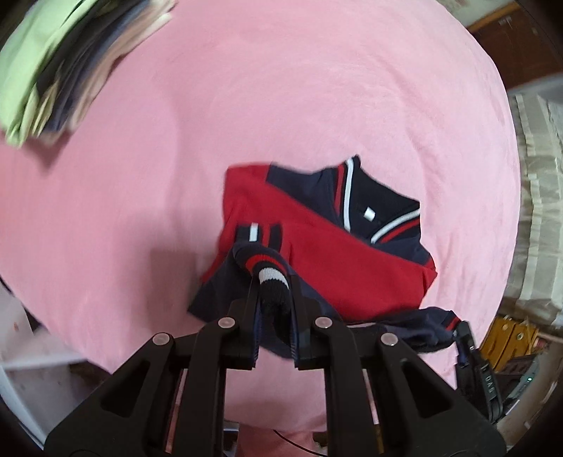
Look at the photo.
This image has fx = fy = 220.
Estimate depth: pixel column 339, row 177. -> The camera sees pixel column 339, row 177 at a depth of 0.230 m.
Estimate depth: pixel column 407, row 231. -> The camera sees pixel column 407, row 231 at a depth of 0.252 m.
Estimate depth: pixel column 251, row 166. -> The camera sees pixel column 251, row 166 at a depth of 0.214 m.
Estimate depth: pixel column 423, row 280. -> The camera sees pixel column 423, row 280 at a depth of 0.235 m.
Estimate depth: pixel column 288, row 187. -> The camera sees pixel column 288, row 187 at a depth of 0.220 m.
